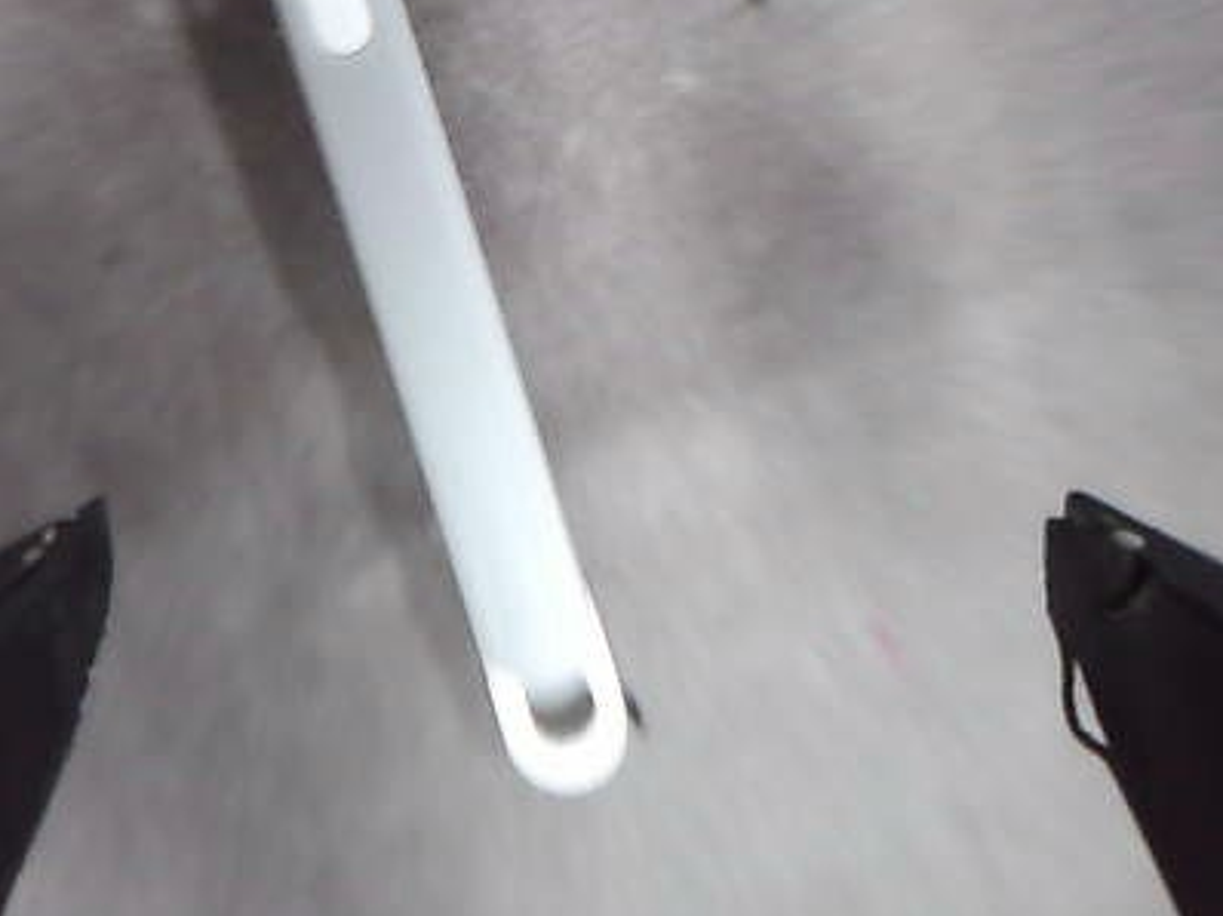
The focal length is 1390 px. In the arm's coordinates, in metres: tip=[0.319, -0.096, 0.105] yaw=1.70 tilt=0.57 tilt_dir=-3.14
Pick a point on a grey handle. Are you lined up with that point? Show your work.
Grey handle: at (410, 296)
Where the gripper would land: (540, 553)
Gap right in the image ≈ -0.021 m
Gap up in the image ≈ 0.039 m
Image right, in the arm's axes = (cos(yaw), sin(yaw)) = (cos(1.70), sin(1.70)) = (-0.129, 0.992)
Image up, in the arm's axes = (-sin(yaw), cos(yaw)) = (-0.992, -0.129)
Move = gap right · image right + gap up · image up = -0.021 · (-0.129, 0.992) + 0.039 · (-0.992, -0.129) = (-0.036, -0.026) m
Goal = tip + move = (0.319, -0.096) + (-0.036, -0.026) = (0.283, -0.122) m
Distance to move = √((-0.036)² + (-0.026)²) = 0.044 m
Lined up (within 0.02 m)? 0.044 ≥ 0.02, so no
